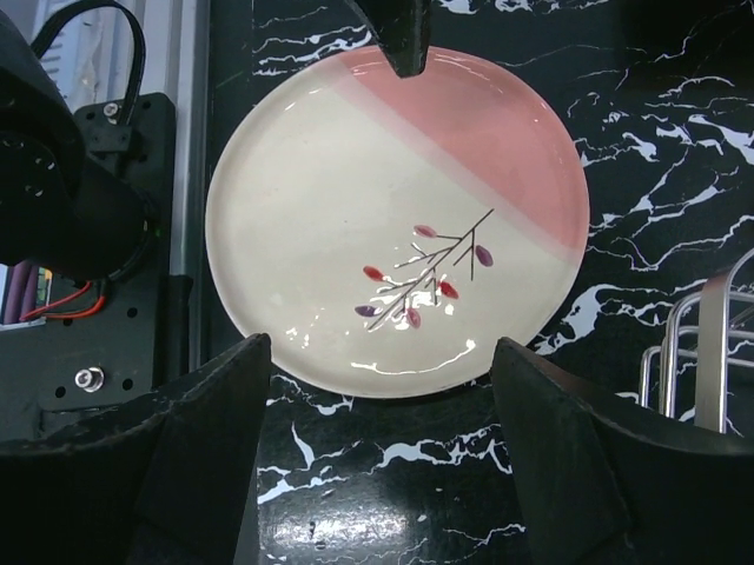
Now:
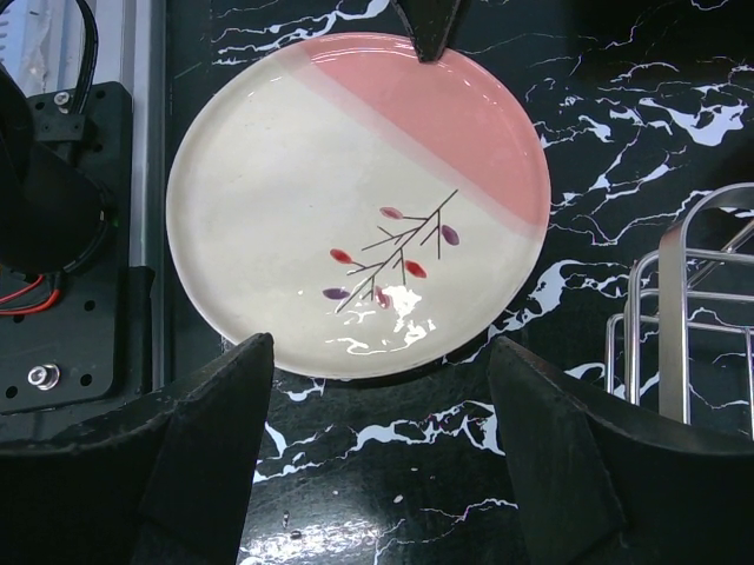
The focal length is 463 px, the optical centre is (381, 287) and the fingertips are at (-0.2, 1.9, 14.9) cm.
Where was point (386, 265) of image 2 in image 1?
[418, 285]
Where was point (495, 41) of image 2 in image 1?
[538, 53]
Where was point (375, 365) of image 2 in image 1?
[404, 385]
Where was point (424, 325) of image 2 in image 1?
[454, 347]
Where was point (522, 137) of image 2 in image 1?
[562, 155]
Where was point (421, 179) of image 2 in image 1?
[456, 197]
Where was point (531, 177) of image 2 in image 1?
[570, 197]
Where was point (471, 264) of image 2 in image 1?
[505, 286]
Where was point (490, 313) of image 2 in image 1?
[522, 337]
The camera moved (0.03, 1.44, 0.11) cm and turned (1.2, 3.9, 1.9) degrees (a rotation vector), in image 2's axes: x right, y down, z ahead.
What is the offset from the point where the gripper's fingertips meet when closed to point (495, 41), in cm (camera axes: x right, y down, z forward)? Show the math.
Match in image 1: (538, 53)
Lens distortion: small
Corrected for the turn = (538, 53) rotated by (-1.2, -3.9, -1.9) degrees = (495, 65)
Disparity in y = 65 - 41 = 24 px
Pixels from centre = 65 - 287 = -222 px
Depth = (focal length · move down - pixels from centre · move ahead) / disparity = (463 · 1.44 - (-222) · 0.11) / 24 = (666.72 - (-24.42)) / 24 = 691.14 / 24 = 28.8 cm
Right of the camera ≈ 7.2 cm
Down from the camera ≈ -15.5 cm
Offset = (right, down, depth) - fingertips = (7.2, -15.5, 28.8) - (-0.2, 1.9, 14.9) = (7.4, -17.4, 13.9) cm
Would closing now pinch that exact spot? no
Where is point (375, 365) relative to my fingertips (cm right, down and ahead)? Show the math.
Match in image 1: (404, 385)
Lens distortion: small
Corrected for the turn = (404, 385) rotated by (-1.2, -3.9, -1.9) degrees = (376, 395)
Disparity in y = 395 - 365 = 30 px
Pixels from centre = 395 - 287 = 108 px
Depth = (focal length · move down - pixels from centre · move ahead) / disparity = (463 · 1.44 - 108 · 0.11) / 30 = (666.72 - 11.88) / 30 = 654.84 / 30 = 21.8 cm
Right of the camera = (x - centre x) · depth / focal length = (375 - 381) · 21.8 / 463 = -0.3 cm
Down from the camera = (y - centre y) · depth / focal length = (365 - 287) · 21.8 / 463 = 3.7 cm
Offset = (right, down, depth) - fingertips = (-0.3, 3.7, 21.8) - (-0.2, 1.9, 14.9) = (-0.1, 1.8, 6.9) cm
Would closing now pinch that exact spot? no
